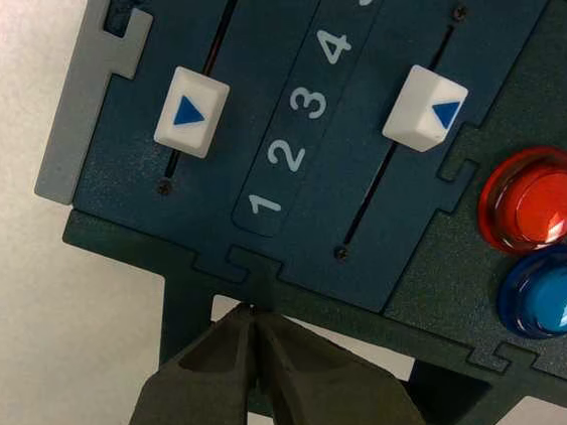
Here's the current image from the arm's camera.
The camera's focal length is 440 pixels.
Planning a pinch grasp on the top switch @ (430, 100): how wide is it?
approx. 1.5 centimeters
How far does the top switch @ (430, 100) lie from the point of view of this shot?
approx. 10.4 centimeters
